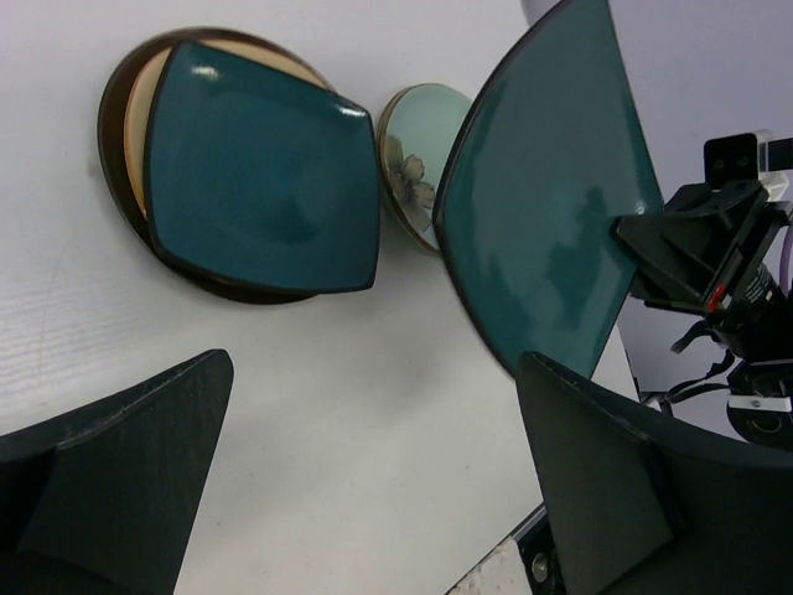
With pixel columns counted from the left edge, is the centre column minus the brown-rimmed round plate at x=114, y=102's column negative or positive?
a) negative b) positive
b
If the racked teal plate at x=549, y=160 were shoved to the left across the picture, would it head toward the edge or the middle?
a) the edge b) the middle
b
